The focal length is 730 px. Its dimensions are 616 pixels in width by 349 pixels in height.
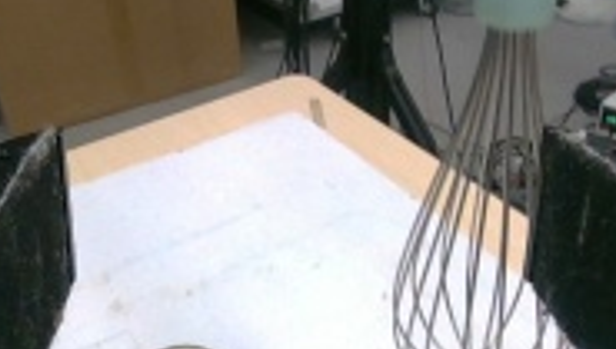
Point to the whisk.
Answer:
[477, 250]

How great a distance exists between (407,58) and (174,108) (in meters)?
0.765

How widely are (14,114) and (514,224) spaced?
1678mm

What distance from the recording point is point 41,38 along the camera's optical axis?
1890mm

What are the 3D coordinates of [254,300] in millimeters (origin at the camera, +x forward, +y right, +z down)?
(535, -40, 93)

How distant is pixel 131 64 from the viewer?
2054 mm

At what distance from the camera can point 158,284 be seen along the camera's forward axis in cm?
55.4

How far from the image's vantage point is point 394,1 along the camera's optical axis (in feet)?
8.655

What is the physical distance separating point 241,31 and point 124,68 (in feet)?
1.917

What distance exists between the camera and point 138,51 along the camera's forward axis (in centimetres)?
204.5

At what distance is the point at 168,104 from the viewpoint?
2.128 meters

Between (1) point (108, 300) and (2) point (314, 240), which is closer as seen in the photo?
(1) point (108, 300)

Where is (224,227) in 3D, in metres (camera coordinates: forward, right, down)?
(0.608, -0.071, 0.045)

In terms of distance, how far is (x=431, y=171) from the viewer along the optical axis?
678 millimetres

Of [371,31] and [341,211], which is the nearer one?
[341,211]

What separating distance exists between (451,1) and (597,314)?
8.760 feet

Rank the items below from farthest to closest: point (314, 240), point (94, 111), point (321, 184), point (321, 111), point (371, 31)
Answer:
point (94, 111) > point (371, 31) > point (321, 111) > point (321, 184) > point (314, 240)

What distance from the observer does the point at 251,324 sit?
516 mm
